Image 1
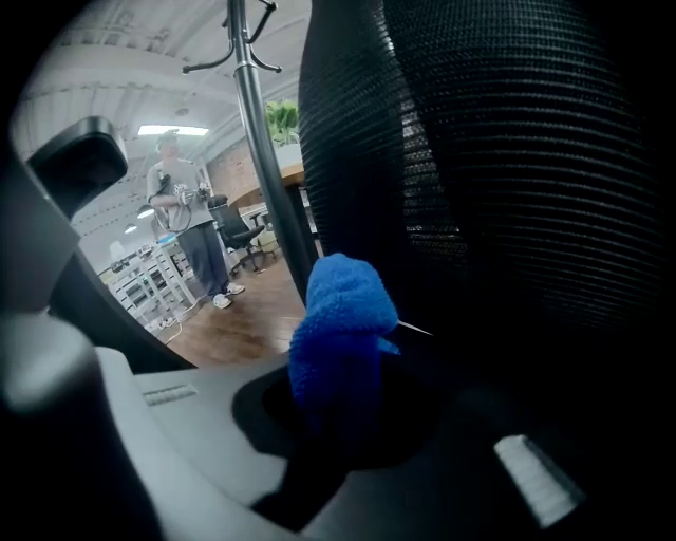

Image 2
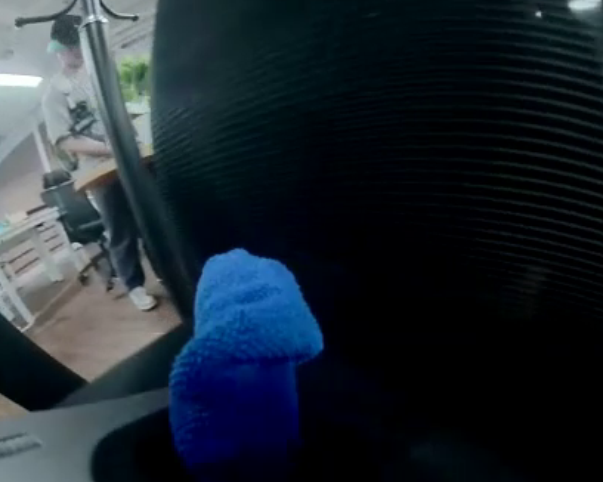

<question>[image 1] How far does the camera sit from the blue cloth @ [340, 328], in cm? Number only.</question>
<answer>6</answer>
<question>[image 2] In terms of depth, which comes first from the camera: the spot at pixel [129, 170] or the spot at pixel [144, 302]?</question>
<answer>spot at pixel [129, 170]</answer>
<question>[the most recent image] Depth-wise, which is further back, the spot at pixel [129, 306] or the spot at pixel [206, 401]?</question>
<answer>spot at pixel [129, 306]</answer>
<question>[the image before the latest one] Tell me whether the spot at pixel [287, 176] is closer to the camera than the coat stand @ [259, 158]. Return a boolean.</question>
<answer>False</answer>
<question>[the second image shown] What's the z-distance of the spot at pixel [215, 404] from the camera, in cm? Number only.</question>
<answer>5</answer>
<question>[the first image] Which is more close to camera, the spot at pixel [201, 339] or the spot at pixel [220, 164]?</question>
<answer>spot at pixel [201, 339]</answer>
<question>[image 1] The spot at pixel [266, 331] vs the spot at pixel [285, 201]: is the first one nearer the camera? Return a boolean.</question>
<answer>False</answer>
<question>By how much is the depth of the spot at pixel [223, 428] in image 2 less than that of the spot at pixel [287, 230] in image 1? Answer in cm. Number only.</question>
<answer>27</answer>
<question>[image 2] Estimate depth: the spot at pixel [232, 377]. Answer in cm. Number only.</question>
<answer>6</answer>
